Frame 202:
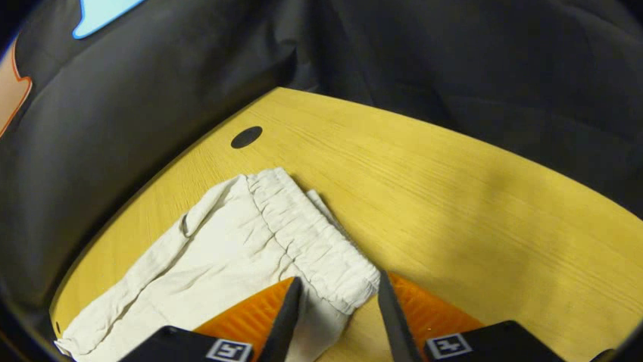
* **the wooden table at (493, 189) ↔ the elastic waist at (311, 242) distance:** 14.7 centimeters
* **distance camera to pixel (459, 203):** 16.1 centimeters
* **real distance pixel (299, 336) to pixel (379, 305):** 5.3 centimeters
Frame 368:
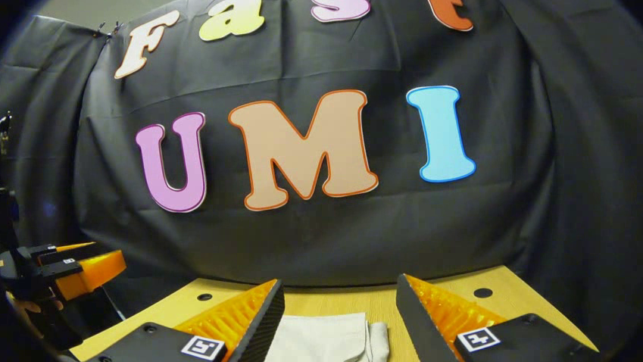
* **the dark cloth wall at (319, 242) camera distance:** 58.2 centimeters
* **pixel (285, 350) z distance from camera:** 38.0 centimeters
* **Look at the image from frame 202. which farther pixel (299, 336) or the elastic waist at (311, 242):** the elastic waist at (311, 242)
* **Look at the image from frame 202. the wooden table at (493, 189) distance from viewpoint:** 15.6 centimeters
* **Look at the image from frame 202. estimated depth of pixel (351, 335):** 11.8 centimeters
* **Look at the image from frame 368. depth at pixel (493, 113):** 50.1 centimeters
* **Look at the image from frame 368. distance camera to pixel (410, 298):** 11.8 centimeters
